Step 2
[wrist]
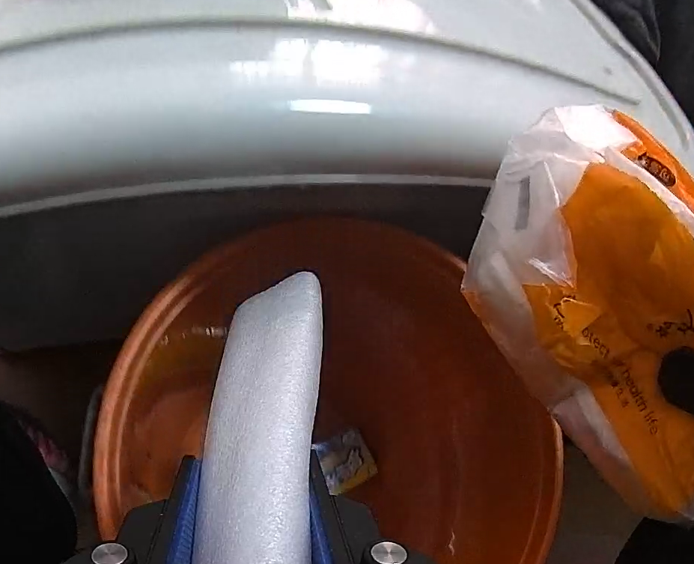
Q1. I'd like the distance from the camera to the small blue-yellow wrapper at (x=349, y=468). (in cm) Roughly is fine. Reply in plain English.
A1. Maybe 33 centimetres.

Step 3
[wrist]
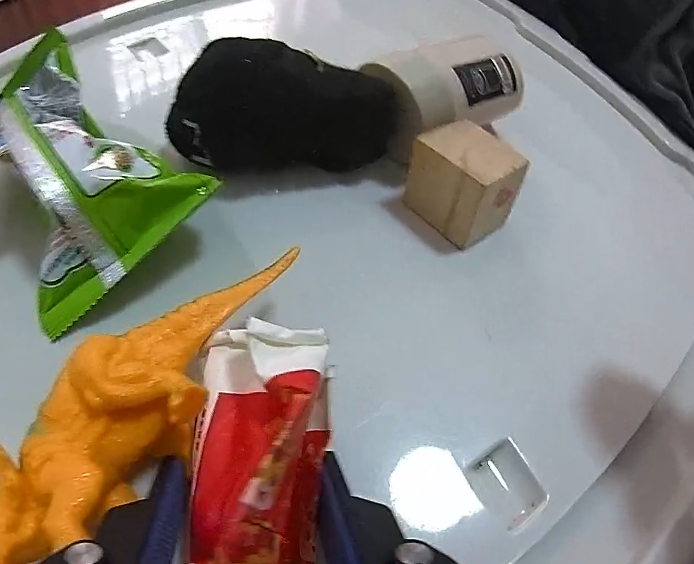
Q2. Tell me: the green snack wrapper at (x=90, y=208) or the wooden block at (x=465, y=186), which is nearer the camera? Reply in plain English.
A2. The green snack wrapper is closer.

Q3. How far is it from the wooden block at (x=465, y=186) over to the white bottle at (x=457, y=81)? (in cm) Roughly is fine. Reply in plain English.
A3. I'd say 6 centimetres.

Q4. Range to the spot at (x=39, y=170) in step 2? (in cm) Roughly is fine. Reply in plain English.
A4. Looks like 11 centimetres.

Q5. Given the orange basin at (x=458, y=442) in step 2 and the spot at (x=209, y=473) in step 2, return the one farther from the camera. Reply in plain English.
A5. The orange basin at (x=458, y=442) in step 2 is further away.

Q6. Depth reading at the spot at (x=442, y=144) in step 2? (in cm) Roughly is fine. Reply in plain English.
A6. 16 centimetres.

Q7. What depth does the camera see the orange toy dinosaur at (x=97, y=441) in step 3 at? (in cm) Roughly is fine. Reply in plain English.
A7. I'd say 8 centimetres.

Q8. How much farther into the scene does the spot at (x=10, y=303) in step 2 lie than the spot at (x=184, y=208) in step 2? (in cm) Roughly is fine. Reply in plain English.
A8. Around 6 centimetres deeper.

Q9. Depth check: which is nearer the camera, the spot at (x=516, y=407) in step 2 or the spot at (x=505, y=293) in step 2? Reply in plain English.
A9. That would be the spot at (x=505, y=293) in step 2.

